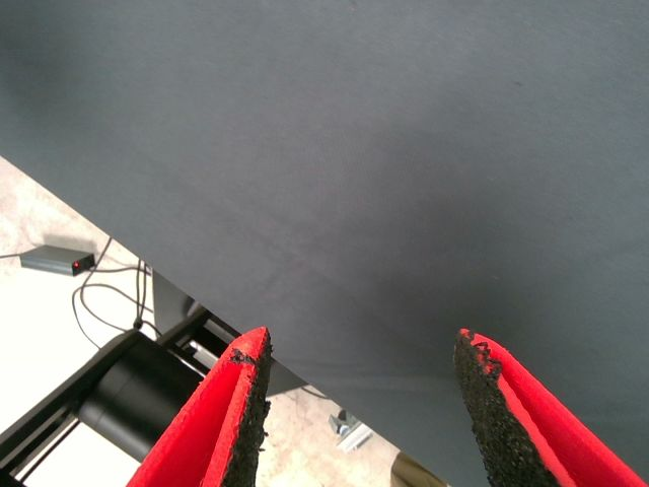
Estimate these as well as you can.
Q1. What's the camera's distance to pixel 380,236? Roughly is fine.
A1. 21 cm

Q2. Camera-wise, pixel 444,130 or pixel 142,171, which is closer?
A2. pixel 444,130

Q3. Which is the more distant of pixel 452,149 and pixel 173,439?
A3. pixel 452,149

Q4. What's the camera's distance to pixel 294,252? Roughly is fine.
A4. 22 cm

Q5. What's the depth to pixel 583,333? Roughly is fine.
A5. 20 cm

